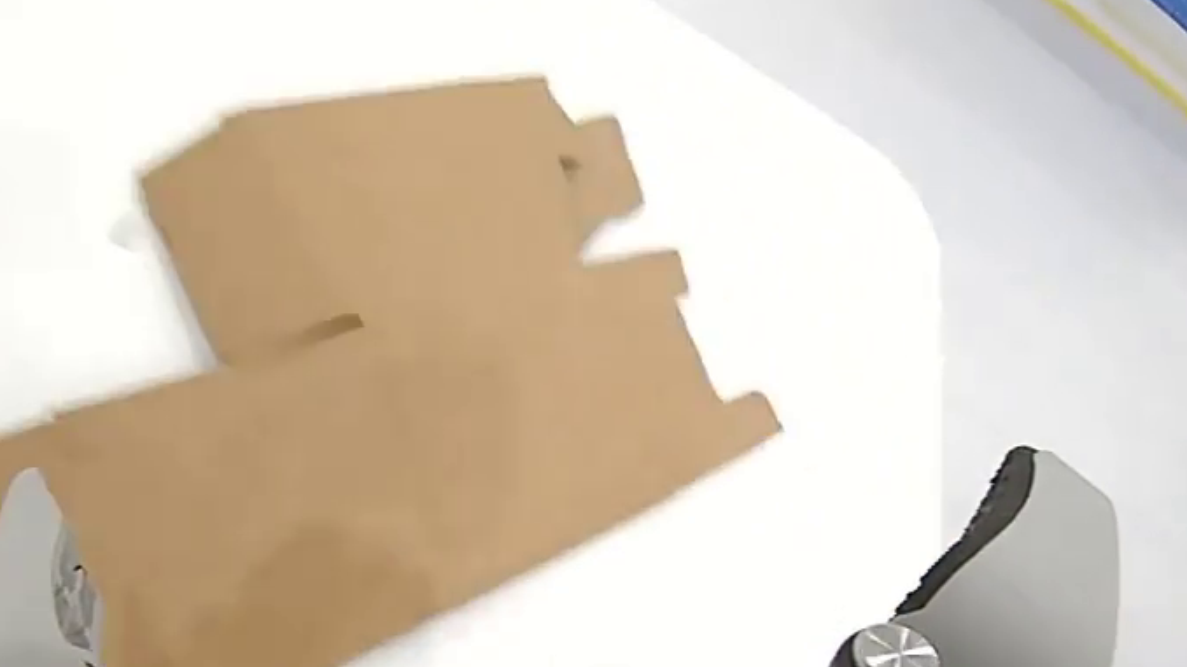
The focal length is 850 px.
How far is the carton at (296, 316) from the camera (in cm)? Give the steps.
True size ≈ 15.4 cm
Edges: (198, 138), (457, 606)
Size in pixels = sqrt((457 - 198)^2 + (606 - 138)^2) = 535 px
Distance from the camera = focal length * true size / size in pixels = 850 * 15.4 / 535 = 24.5 cm
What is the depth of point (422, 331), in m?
0.25
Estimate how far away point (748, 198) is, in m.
0.34
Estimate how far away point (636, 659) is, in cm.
24.3
